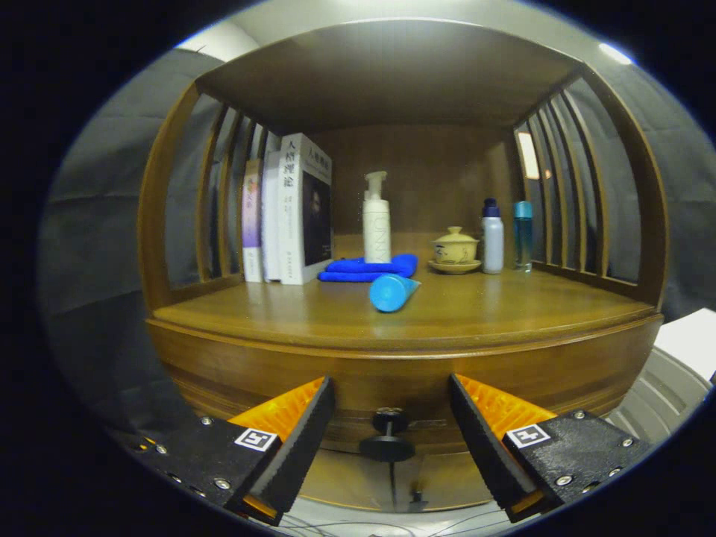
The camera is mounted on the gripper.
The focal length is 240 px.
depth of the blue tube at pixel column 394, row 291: 196 mm.
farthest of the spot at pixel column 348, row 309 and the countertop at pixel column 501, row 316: The spot at pixel column 348, row 309.
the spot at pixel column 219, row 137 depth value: 291 mm.
